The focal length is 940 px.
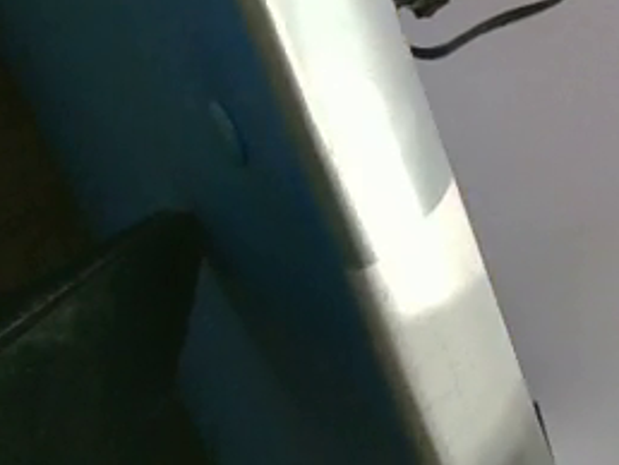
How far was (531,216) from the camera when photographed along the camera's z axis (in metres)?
0.646

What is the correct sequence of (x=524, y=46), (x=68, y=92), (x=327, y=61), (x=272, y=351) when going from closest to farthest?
(x=327, y=61)
(x=272, y=351)
(x=68, y=92)
(x=524, y=46)

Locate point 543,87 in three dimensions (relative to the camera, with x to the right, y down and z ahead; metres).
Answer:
(0.159, -0.099, 0.624)

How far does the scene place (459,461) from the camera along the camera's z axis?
0.116 metres

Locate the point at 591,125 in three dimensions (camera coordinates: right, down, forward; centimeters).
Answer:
(19.1, -7.1, 61.6)

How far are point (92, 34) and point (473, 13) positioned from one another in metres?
0.501

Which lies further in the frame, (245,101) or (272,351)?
(272,351)

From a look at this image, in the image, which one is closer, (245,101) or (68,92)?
(245,101)

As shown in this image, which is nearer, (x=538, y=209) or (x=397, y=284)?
(x=397, y=284)

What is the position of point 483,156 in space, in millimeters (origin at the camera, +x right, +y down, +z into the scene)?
(122, -53, 651)

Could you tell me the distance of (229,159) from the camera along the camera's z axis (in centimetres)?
12.6

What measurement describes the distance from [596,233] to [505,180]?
73 mm

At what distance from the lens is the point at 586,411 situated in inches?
25.92

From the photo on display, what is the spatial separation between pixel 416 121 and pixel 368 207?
11 mm

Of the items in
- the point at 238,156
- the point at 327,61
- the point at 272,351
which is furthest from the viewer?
the point at 272,351

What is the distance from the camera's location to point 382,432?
126mm

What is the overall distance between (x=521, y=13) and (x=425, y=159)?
53.7cm

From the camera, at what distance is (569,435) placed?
26.28 inches

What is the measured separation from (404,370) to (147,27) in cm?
5.9

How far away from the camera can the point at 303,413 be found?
16.0cm

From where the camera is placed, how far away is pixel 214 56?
11.2 centimetres

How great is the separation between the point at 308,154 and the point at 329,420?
5.9 centimetres

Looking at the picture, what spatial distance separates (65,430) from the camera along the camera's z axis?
0.376 feet
